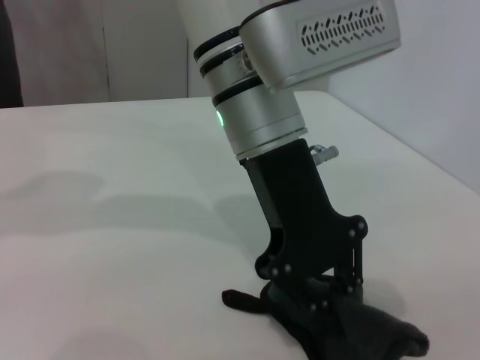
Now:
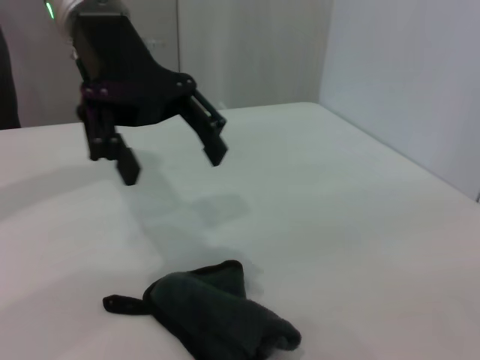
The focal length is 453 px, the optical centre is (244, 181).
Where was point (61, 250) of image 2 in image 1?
[65, 229]
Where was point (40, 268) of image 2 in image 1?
[44, 246]
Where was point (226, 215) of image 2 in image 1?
[231, 201]
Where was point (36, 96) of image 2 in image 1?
[42, 76]
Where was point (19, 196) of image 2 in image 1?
[25, 174]
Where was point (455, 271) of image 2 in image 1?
[459, 265]
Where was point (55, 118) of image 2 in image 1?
[61, 99]
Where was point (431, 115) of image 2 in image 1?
[441, 108]
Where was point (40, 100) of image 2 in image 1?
[47, 80]
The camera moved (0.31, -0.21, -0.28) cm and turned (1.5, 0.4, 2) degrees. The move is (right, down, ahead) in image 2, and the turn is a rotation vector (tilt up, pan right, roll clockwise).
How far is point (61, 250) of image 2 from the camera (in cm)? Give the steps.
Same point in image 1: (65, 229)
Lens distortion: small
Without the rotation = (65, 229) rotated by (-1.5, -0.4, -2) degrees = (63, 247)
Shift in y = 247 − 250 = -3 px, too small to triangulate
Depth ≈ 44.4 cm
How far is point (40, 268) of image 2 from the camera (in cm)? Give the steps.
Same point in image 1: (44, 246)
Lens distortion: small
Without the rotation = (44, 246) rotated by (-1.5, -0.4, -2) degrees = (42, 265)
Shift in y = 265 − 268 = -3 px, too small to triangulate
Depth ≈ 42.0 cm
